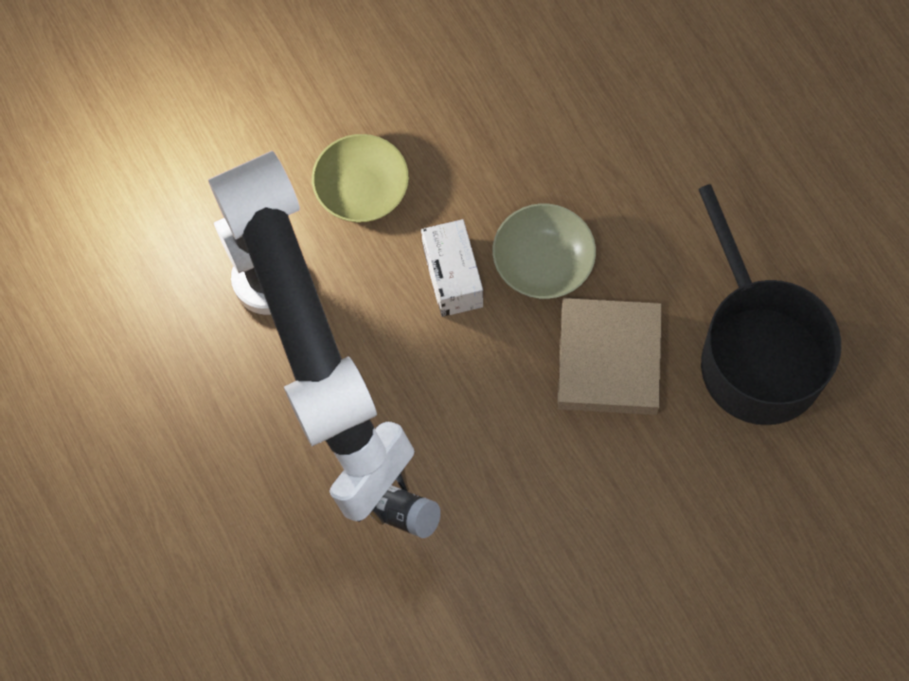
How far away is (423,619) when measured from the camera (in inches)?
99.38

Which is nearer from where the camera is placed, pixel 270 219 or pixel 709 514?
pixel 270 219

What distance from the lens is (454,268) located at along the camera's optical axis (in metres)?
2.635

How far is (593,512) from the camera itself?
8.454 ft

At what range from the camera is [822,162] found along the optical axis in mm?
2773

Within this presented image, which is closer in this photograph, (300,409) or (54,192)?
(300,409)

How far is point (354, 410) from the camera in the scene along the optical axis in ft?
6.968

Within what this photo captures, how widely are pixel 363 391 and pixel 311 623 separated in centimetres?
55.0

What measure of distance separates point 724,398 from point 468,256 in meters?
0.453

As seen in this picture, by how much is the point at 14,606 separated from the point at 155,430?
0.337 m

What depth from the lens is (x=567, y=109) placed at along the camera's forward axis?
2811mm

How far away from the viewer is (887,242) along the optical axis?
2723mm

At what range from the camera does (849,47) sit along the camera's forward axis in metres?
2.844

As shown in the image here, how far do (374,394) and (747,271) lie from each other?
1.991 ft

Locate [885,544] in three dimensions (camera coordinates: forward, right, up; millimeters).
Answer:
(2555, 651, -308)

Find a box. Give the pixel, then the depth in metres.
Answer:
(610, 357), 2.620 metres

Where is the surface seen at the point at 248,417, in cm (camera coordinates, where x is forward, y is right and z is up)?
(263.5, -32.1, -12.0)

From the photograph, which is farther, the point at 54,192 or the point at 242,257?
the point at 54,192
